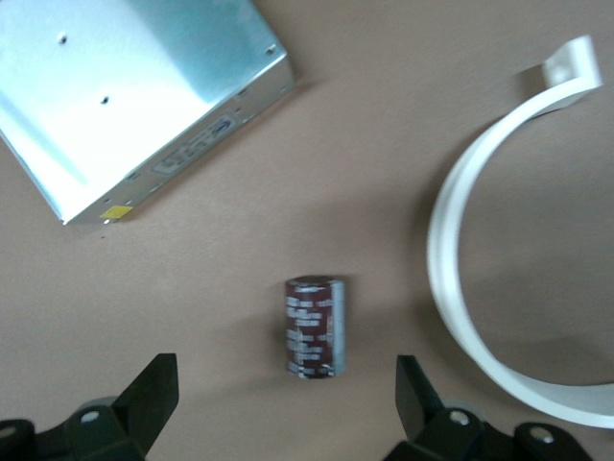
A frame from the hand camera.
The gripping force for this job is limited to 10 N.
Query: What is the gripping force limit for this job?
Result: The gripping force limit is 10 N.
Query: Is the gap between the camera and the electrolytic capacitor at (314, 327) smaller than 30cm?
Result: Yes.
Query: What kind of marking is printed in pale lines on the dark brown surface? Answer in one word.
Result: Text
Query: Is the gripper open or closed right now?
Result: The gripper is open, with a wide gap between its two black fingers.
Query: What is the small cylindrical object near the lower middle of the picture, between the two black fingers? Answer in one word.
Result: Capacitor
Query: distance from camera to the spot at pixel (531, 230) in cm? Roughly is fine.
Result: Roughly 20cm from the viewpoint.
